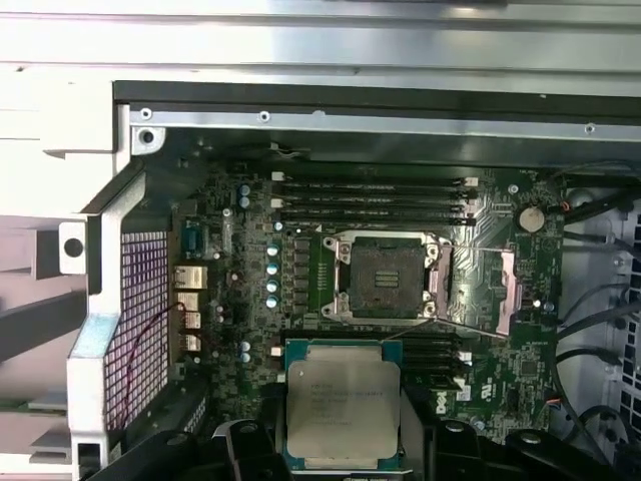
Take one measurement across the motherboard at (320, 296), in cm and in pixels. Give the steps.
Actual span ≈ 30.6 cm
Opposite edges: (176, 290), (557, 307)
Apparent span = √((557 − 176)² + (307 − 290)²) = 381 px
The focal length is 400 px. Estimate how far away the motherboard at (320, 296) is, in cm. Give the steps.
Depth = focal length × actual span / apparent span = 400 × 30.6 / 381 = 32.1 cm
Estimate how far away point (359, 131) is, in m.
0.169
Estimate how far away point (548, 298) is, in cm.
32.5
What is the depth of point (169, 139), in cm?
17.4
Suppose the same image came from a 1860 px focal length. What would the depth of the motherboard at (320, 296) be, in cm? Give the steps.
Depth = focal length × actual span / apparent span = 1860 × 30.6 / 381 = 149.4 cm
